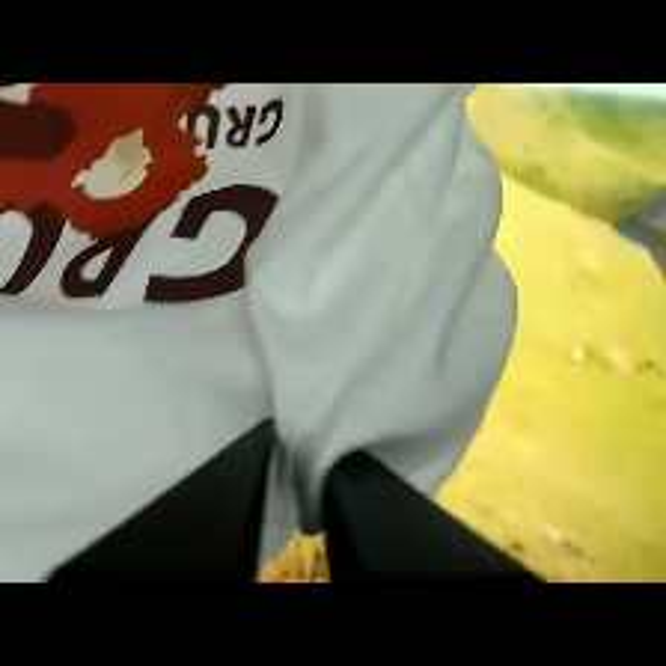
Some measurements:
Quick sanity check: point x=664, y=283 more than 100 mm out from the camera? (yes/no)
yes
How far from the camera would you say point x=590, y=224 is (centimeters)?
approximately 31.2 cm
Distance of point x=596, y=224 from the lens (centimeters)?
approximately 31.2 cm
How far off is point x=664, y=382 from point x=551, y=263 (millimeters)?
approximately 73 mm
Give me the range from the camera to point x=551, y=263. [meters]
approximately 0.315 m
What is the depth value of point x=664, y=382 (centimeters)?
approximately 31.0 cm
